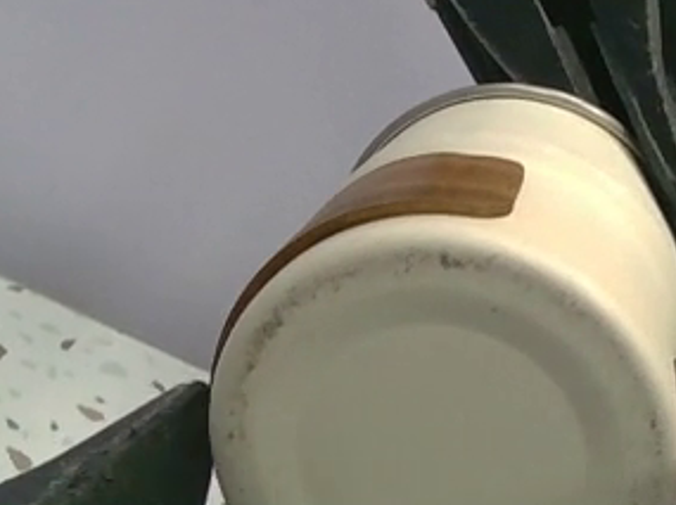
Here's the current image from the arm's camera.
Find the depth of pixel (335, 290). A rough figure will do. Depth: 12 cm.
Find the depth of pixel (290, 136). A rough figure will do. Depth: 77 cm.
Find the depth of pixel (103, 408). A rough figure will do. Depth: 72 cm.
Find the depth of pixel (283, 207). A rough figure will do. Depth: 80 cm.
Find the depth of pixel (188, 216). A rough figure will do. Depth: 81 cm.
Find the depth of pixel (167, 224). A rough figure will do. Depth: 82 cm.
